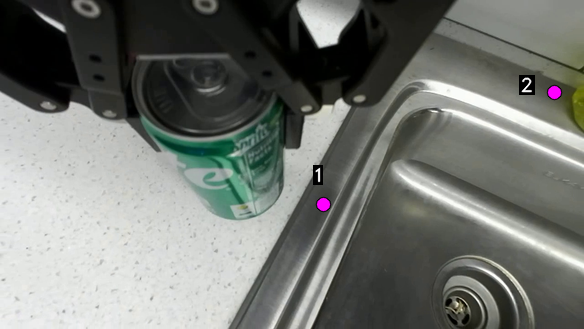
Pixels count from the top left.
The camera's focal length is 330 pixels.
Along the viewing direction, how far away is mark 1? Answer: Its depth is about 26.5 cm.
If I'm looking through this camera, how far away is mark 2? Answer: I'd estimate 36.8 cm.
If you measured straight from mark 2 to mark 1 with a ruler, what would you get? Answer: Best guess: 30.4 cm.
